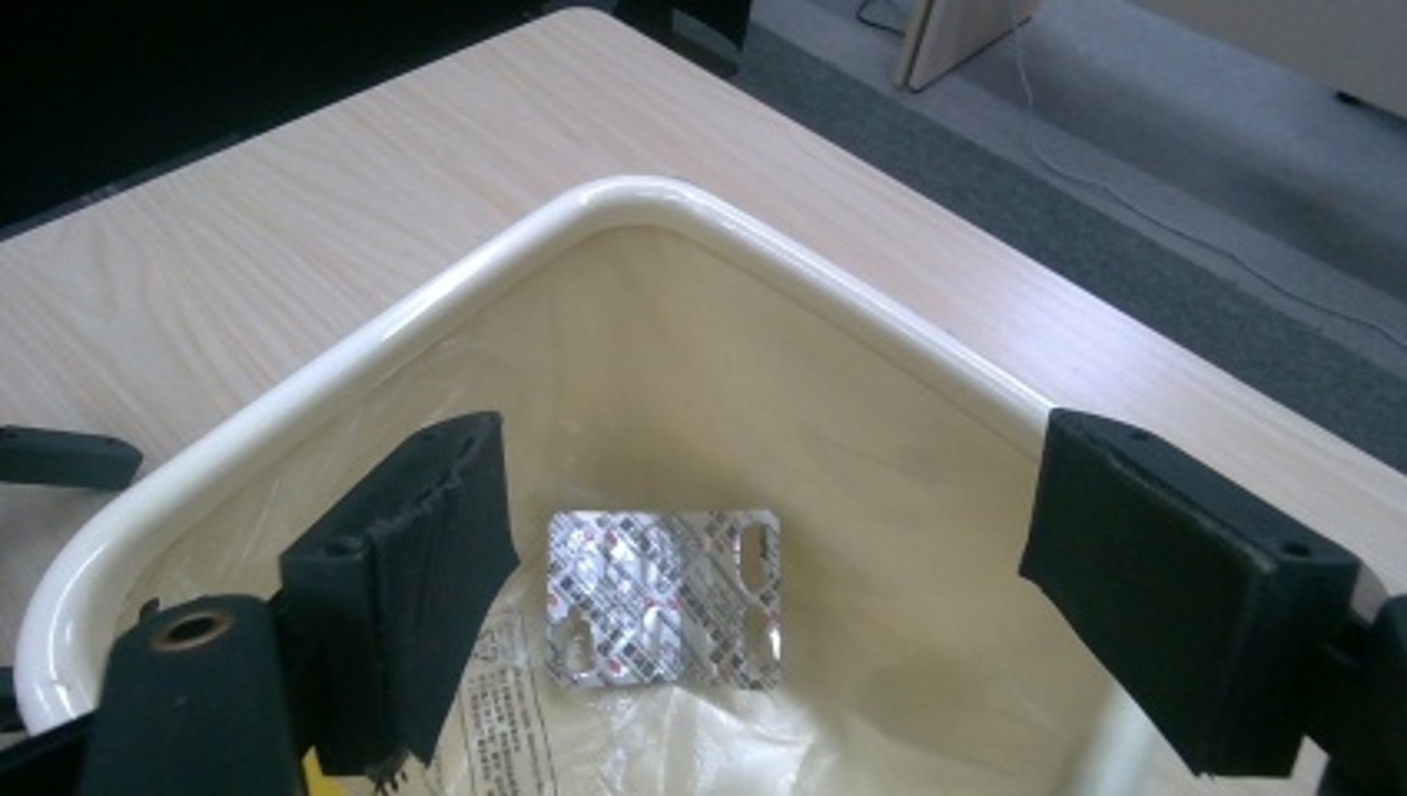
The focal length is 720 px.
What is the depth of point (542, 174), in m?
0.406
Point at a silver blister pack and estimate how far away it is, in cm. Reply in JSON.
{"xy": [662, 578], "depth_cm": 24.8}
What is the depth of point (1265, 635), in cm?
6.4
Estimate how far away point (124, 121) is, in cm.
57.9
